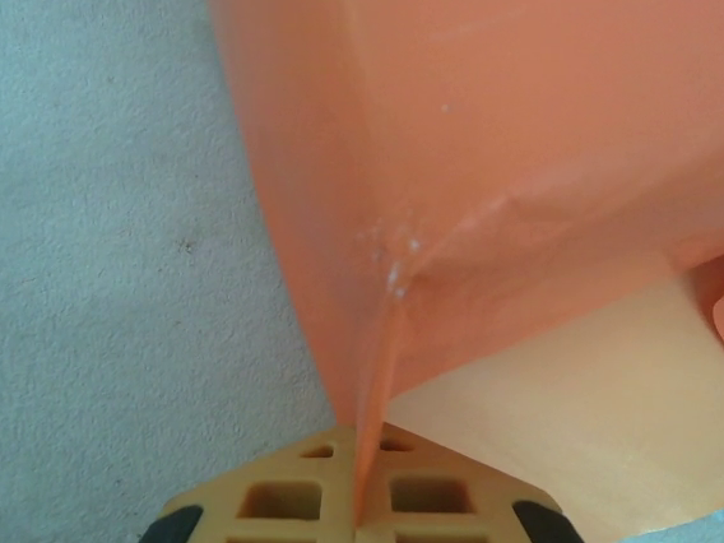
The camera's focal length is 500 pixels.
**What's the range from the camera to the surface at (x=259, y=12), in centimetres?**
11.6 centimetres

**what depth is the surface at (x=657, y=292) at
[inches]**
4.8 inches

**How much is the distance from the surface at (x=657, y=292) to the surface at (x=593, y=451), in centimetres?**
4.1 centimetres

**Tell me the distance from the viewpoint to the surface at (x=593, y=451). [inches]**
4.4 inches

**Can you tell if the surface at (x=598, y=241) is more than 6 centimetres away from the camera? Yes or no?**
yes

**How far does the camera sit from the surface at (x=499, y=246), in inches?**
4.6 inches

